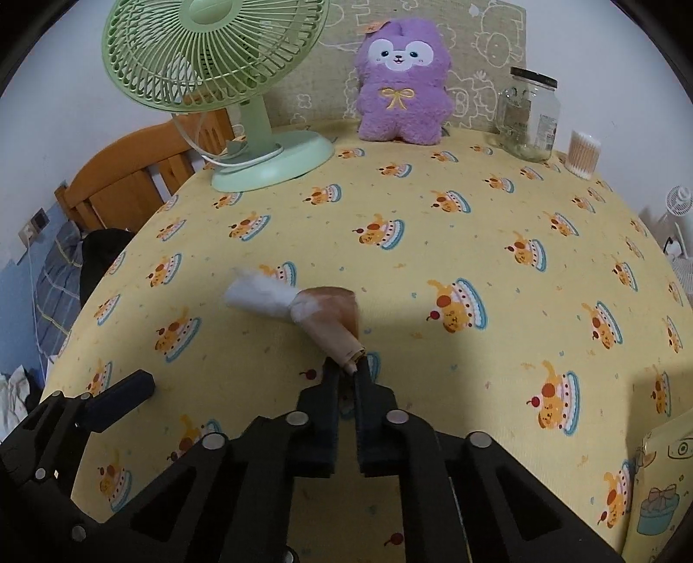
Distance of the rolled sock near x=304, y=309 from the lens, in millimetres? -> 120 millimetres
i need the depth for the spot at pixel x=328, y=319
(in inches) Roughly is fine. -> 5 inches
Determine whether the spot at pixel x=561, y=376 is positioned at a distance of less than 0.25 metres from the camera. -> yes
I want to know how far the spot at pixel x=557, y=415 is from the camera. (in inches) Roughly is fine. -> 4 inches
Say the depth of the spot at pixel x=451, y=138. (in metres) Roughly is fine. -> 0.33 metres
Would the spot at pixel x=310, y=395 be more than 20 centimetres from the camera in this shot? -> no
